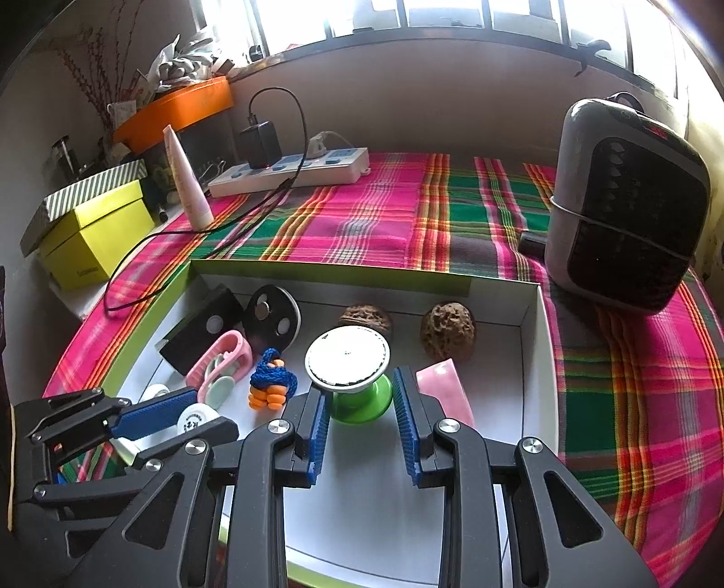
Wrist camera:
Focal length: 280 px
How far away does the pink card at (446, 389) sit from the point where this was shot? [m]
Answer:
0.108 meters
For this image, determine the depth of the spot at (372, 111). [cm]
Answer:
39.9 centimeters
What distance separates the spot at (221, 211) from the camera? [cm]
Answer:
33.9 centimeters
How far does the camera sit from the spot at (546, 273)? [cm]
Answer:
16.7 centimeters
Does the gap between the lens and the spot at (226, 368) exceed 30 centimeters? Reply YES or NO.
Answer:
NO
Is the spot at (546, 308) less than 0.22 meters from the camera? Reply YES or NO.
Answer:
YES
